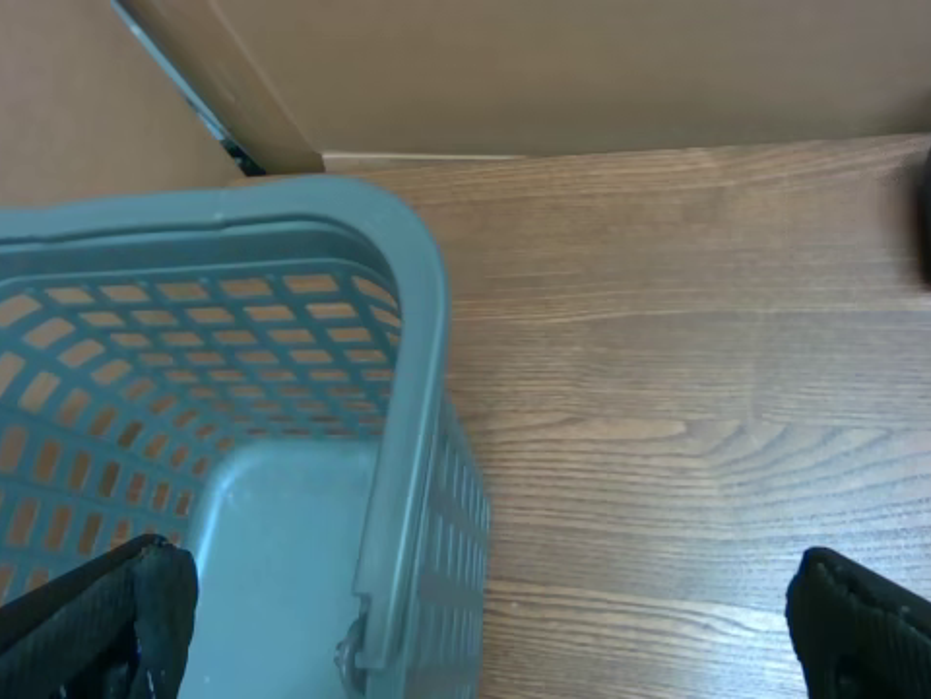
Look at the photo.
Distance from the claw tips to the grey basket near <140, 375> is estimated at 0.37 metres.
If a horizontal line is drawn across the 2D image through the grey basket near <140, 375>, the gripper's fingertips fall below it.
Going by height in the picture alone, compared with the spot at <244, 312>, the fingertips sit lower.
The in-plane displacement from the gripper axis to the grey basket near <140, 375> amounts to 0.22 metres left and 0.11 metres down.
